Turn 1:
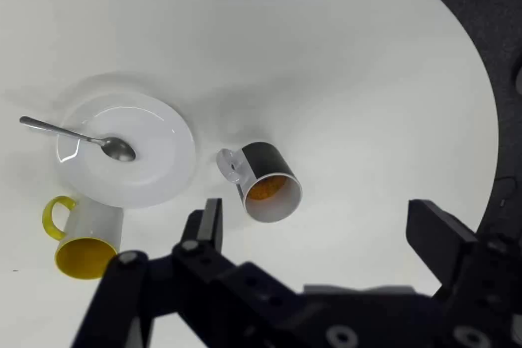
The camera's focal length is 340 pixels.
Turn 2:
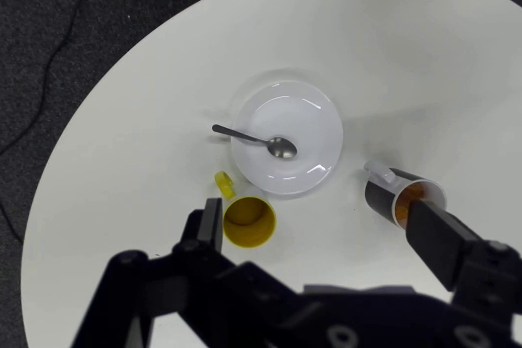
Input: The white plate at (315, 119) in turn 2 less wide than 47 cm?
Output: yes
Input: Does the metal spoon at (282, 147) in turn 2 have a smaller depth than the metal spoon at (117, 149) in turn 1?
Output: no
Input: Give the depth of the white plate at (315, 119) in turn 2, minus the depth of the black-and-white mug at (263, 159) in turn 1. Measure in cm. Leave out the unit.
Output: 7.8
